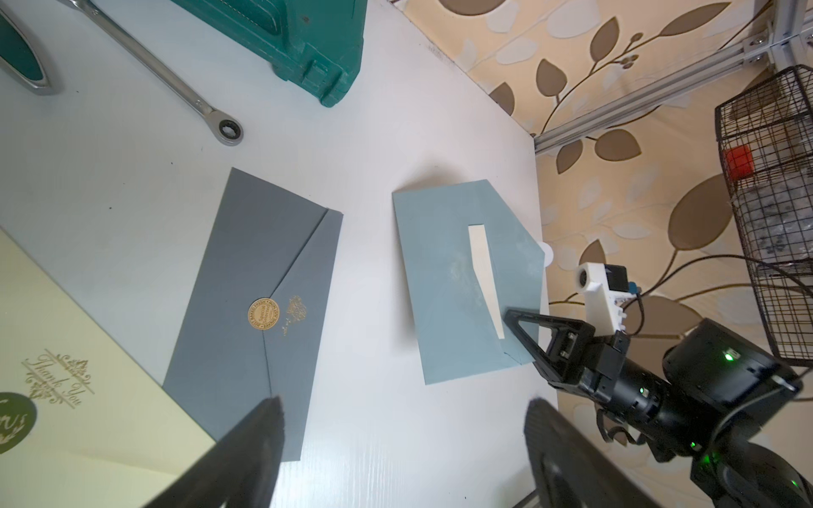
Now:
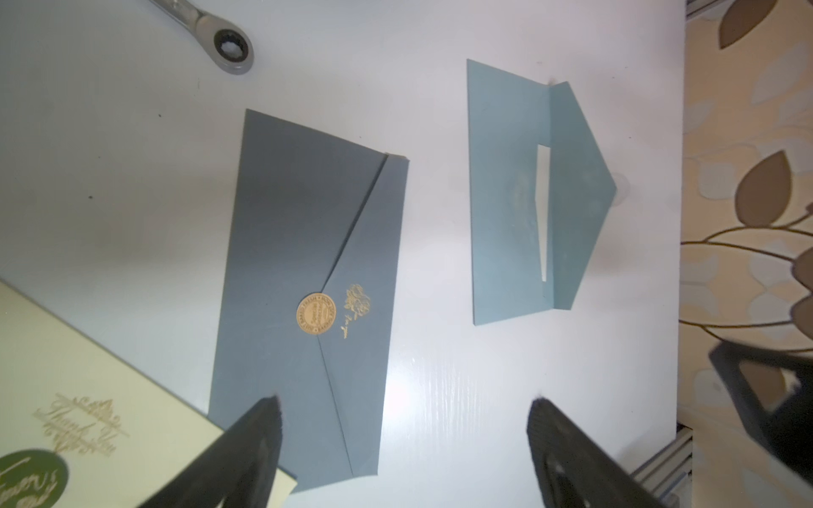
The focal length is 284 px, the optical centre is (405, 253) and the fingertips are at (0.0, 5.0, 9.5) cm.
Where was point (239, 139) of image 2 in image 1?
[224, 185]
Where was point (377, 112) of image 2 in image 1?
[323, 182]
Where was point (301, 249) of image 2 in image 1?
[257, 264]
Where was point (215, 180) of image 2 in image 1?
[201, 209]
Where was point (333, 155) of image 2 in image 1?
[288, 205]
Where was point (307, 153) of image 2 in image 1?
[271, 200]
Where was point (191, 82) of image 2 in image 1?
[197, 146]
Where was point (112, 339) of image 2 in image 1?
[100, 312]
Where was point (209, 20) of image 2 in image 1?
[217, 113]
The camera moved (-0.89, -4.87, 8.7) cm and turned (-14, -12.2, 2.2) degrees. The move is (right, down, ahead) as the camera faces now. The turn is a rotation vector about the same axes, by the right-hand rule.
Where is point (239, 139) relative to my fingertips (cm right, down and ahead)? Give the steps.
Same point in image 1: (224, 185)
Lens distortion: small
Corrected for the turn = (224, 185) rotated by (14, 12.2, -2.2) degrees = (285, 123)
Disparity in x = 285 - 239 = 46 px
Pixels from centre = 285 - 405 = -120 px
Depth = (focal length * move right - pixels from centre * move ahead) / disparity = (284 * (-0.89) - (-120) * 8.7) / 46 = (-252.76 - (-1044)) / 46 = 791.24 / 46 = 17.2 cm
Right of the camera ~ -10.1 cm
Down from the camera ~ -6.5 cm
Offset = (right, down, depth) - fingertips = (-10.1, -6.5, 17.2) - (0.0, 5.0, 9.5) = (-10.1, -11.5, 7.7) cm
Would the fingertips close on that exact spot? no
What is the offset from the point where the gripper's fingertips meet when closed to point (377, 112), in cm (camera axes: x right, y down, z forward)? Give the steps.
Same point in image 1: (323, 182)
Lens distortion: small
Corrected for the turn = (323, 182) rotated by (14, 12.2, -2.2) degrees = (377, 109)
Disparity in y = 109 - 112 = -3 px, too small to triangulate
Depth by eye ~ 20.5 cm
Right of the camera ~ -2.0 cm
Down from the camera ~ -9.5 cm
Offset = (right, down, depth) - fingertips = (-2.0, -9.5, 20.5) - (0.0, 5.0, 9.5) = (-2.0, -14.5, 11.0) cm
Would the fingertips close on that exact spot? no
